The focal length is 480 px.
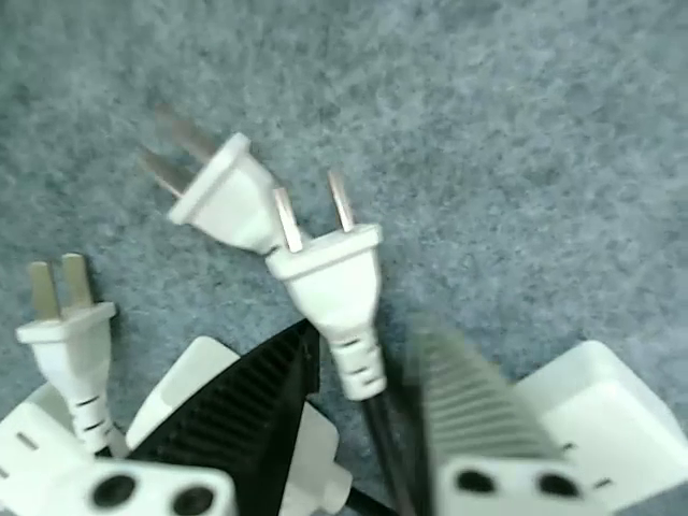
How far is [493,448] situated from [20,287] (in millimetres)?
133

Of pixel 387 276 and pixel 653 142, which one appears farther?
pixel 387 276

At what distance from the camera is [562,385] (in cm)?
10.2

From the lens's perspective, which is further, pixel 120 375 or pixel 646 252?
pixel 120 375

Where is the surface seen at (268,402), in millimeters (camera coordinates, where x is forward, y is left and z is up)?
(98, 15, -29)

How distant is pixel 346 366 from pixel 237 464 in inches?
1.38

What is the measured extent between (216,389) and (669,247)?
98mm

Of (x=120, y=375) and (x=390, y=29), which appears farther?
(x=120, y=375)

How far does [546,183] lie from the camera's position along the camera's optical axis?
4.03 inches

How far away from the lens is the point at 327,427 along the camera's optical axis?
133mm

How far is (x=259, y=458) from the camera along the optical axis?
0.277ft

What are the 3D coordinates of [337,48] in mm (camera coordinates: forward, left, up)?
(101, 1, 43)

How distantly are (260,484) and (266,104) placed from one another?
7.6cm

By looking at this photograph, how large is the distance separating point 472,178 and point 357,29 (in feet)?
0.128

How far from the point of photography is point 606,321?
11.1 cm

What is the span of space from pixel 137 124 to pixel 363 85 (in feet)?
0.179

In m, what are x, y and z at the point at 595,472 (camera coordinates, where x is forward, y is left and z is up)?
(0.102, -0.053, -0.045)

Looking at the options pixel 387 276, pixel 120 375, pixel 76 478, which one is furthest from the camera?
pixel 120 375

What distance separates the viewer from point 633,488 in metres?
0.101

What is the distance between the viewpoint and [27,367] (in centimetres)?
15.1

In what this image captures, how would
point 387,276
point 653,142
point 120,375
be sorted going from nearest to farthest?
point 653,142
point 387,276
point 120,375

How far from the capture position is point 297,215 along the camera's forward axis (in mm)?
116

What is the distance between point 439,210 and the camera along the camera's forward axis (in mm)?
109
